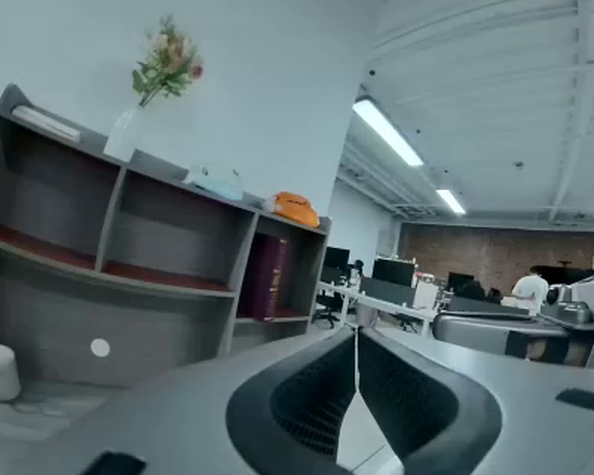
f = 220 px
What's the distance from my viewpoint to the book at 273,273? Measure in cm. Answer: About 59.3 cm.
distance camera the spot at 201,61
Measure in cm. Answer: About 41.7 cm.
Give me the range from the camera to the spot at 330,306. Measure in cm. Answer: About 363.9 cm.
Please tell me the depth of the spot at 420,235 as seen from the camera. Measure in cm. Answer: About 492.1 cm.
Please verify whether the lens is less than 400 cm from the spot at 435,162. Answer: Yes.
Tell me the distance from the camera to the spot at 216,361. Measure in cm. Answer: About 8.3 cm.
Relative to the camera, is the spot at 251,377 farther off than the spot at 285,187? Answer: No.
